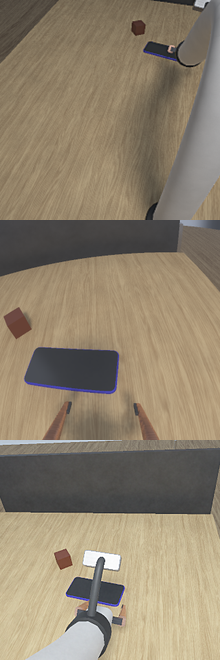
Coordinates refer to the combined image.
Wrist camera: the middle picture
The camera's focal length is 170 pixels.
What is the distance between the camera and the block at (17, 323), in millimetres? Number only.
310
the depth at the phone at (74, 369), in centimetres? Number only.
26.4
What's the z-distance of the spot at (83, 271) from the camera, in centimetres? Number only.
49.1
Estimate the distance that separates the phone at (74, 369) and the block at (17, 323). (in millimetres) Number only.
159
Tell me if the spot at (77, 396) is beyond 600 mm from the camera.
no
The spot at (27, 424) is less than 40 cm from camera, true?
yes
